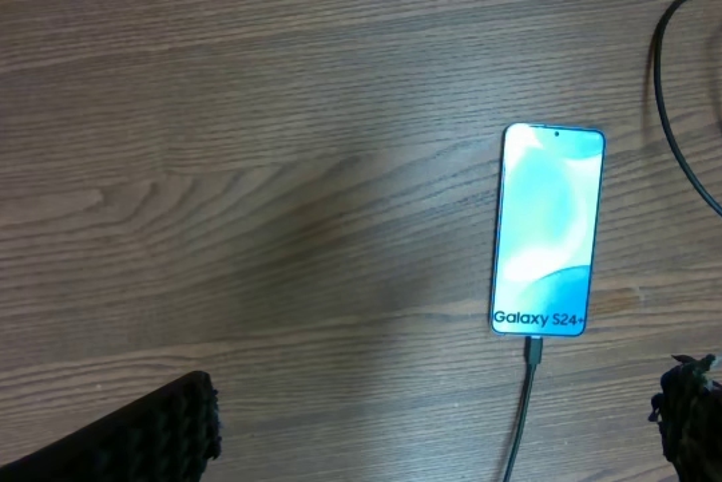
**How big is the sideways gap from the hand to the phone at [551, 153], and which way? Give it in cm.**
Right: 9.2 centimeters.

**find the forward offset of the phone from the fingertips along the approach axis
Give it in cm.**
About 24.4 centimeters.

